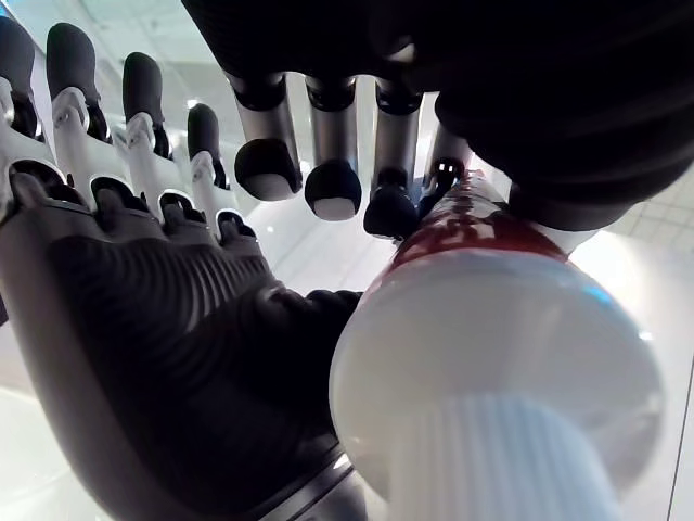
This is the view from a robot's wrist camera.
**Question:** What's the range from the camera to the white ribbed cap at 495,461? No need to be exact.
**Answer:** 0.04 m

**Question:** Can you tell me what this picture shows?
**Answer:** Two black and silver robot hands are close to the camera, and one of them is holding a white and red bottle with a ribbed white cap against a bright background.

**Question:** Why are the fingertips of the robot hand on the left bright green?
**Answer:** The fingertips of the hand on the left are black, not green.

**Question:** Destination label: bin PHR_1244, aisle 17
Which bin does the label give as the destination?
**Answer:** The label gives bin PHR_1244 as the destination.

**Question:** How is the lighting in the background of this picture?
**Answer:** Bright and washed out

**Question:** So how far is the white ribbed cap at 495,461 from point 565,218? No need to be exact.
**Answer:** 0.06 m

